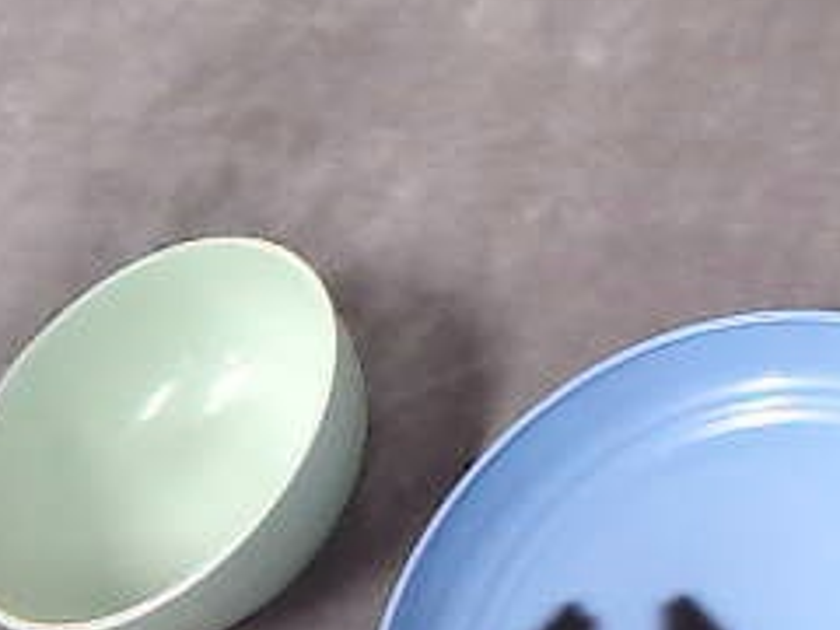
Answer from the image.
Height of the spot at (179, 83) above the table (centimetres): 0.0
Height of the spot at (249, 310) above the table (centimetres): 2.7
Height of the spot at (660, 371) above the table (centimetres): 2.0
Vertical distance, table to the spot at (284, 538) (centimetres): 3.7
